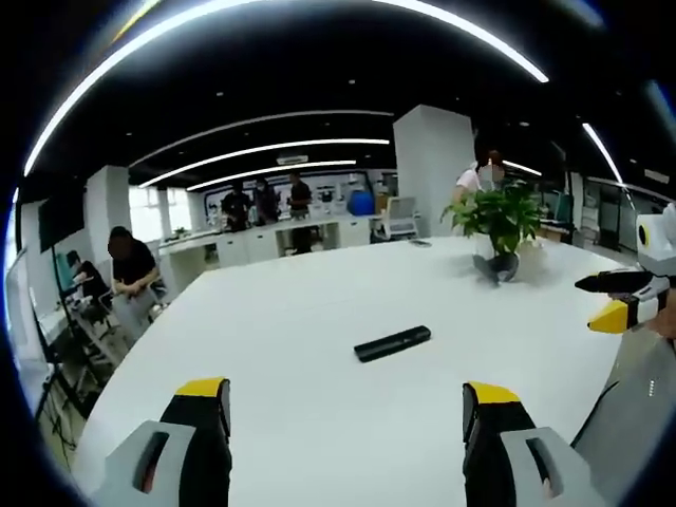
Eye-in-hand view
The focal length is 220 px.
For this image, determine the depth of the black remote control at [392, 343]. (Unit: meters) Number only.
0.38
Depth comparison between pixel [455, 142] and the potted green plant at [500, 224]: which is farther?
pixel [455, 142]
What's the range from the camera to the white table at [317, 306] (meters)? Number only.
0.57
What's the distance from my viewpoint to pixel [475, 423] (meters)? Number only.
0.06
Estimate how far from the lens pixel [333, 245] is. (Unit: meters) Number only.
2.85
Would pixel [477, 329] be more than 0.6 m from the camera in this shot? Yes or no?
no
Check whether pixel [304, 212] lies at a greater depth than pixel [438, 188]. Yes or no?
yes
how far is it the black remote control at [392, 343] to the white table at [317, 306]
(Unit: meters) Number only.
0.25
